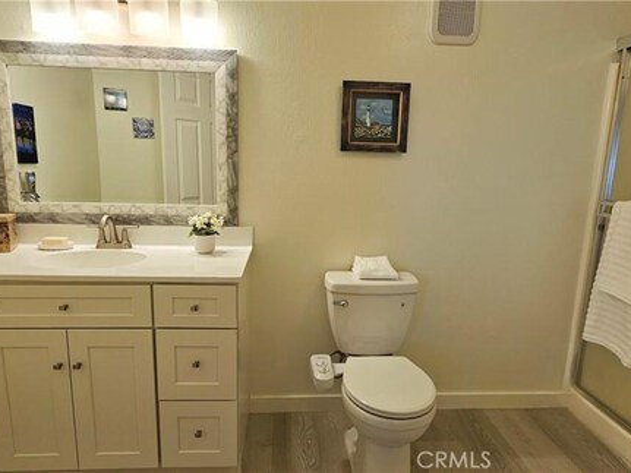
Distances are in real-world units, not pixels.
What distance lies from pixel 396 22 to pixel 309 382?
1.80m

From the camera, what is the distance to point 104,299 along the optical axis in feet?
5.00

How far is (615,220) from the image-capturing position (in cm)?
185

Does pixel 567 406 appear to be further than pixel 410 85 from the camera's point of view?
Yes

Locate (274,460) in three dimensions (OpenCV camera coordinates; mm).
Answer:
(-180, 992, 1868)

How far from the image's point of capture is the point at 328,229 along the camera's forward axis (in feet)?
6.73

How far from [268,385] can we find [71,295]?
1.09 metres

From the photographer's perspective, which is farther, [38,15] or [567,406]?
[567,406]

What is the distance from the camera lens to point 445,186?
6.70ft

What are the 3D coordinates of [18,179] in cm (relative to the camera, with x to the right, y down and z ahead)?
(-136, -26, 194)

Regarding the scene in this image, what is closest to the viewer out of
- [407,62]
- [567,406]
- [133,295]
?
[133,295]

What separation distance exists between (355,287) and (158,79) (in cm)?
128

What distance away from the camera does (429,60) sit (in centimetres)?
192

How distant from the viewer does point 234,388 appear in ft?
5.31

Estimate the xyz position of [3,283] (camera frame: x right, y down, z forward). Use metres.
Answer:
(-1.10, 0.16, 1.49)

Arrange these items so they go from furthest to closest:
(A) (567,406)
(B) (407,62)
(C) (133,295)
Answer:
(A) (567,406) > (B) (407,62) > (C) (133,295)

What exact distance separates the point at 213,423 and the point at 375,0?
1.90 metres

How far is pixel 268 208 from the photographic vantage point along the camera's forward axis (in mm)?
2017

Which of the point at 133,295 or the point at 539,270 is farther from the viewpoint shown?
the point at 539,270

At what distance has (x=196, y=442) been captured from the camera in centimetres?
166

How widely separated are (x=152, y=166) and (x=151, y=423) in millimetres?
1111

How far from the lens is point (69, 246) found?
194cm

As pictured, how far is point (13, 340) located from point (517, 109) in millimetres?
2315
